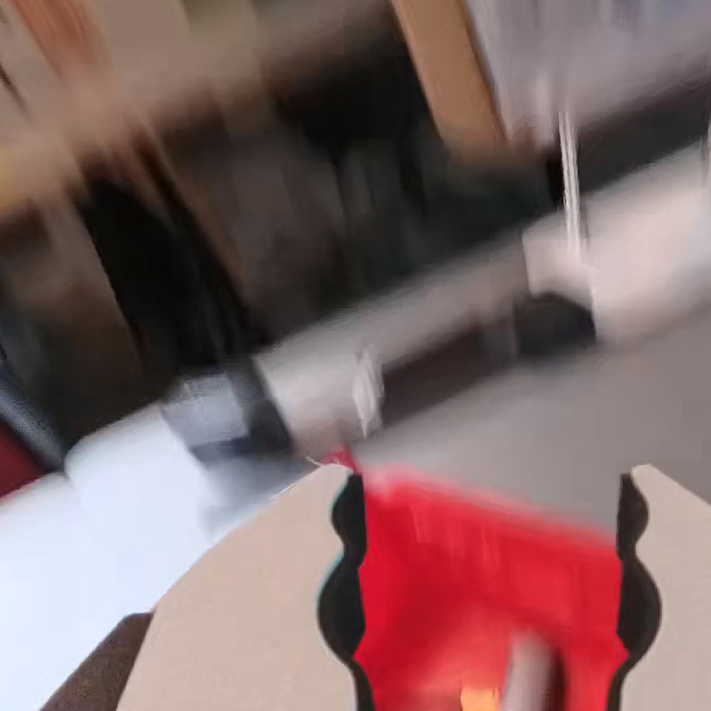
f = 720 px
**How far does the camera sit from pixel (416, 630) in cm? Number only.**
40

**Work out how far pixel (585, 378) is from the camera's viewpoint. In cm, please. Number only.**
52

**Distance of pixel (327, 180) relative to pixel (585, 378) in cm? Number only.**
264

